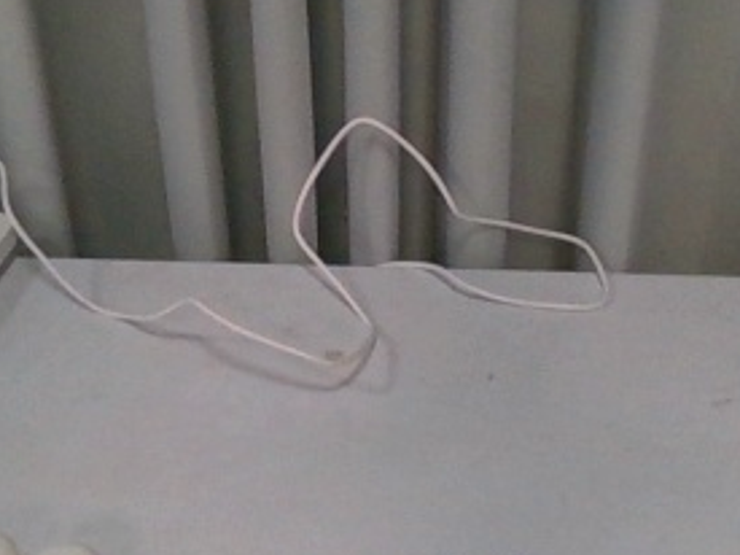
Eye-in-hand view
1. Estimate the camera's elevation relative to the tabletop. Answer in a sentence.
The camera is 27.0 cm above the tabletop.
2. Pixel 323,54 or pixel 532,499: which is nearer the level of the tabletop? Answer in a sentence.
The one that's lower is pixel 532,499.
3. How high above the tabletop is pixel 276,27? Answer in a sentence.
Measured up from the tabletop, pixel 276,27 is at 12.8 cm.
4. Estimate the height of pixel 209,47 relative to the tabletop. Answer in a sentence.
Measured up from the tabletop, pixel 209,47 is at 11.0 cm.
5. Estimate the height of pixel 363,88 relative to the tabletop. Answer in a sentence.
Pixel 363,88 is 9.8 cm above the tabletop.
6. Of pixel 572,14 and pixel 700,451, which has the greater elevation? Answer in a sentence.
Of pixel 572,14 and pixel 700,451, pixel 572,14 is higher.
